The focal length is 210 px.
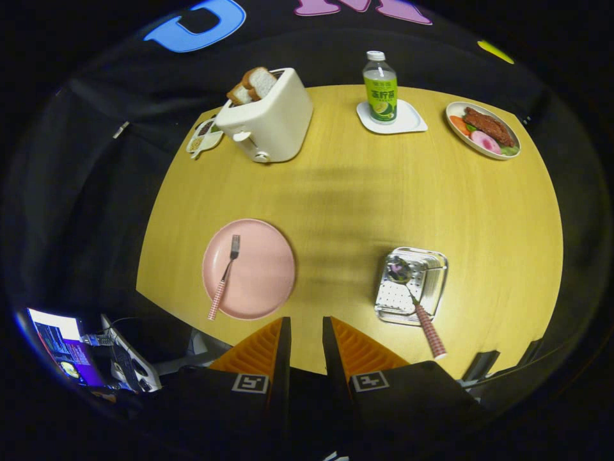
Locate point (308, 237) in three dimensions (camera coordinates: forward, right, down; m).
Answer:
(0.364, 0.003, 0.013)

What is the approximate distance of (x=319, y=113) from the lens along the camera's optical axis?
0.453m

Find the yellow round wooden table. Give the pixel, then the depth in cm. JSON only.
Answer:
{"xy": [353, 198], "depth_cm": 35.8}

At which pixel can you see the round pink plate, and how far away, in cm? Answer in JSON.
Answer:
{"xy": [249, 269], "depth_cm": 37.7}

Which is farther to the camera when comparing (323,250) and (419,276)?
(323,250)

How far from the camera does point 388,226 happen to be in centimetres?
32.3

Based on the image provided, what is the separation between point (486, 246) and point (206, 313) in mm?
563

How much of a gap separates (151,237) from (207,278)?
12.60 inches

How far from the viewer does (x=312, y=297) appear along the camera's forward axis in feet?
1.077

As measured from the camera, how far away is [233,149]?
0.502 m

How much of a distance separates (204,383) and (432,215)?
14.36 inches

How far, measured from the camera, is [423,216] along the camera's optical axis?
30.7cm

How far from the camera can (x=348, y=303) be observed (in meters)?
0.307

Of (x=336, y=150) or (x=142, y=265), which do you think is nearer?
(x=336, y=150)

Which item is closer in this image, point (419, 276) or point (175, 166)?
point (419, 276)

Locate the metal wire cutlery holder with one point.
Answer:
(412, 285)

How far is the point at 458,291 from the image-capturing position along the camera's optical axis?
252 mm

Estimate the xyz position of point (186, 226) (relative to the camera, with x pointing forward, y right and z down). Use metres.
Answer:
(0.473, -0.307, -0.013)

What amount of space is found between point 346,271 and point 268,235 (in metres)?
0.159

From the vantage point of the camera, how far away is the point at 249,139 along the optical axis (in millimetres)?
334
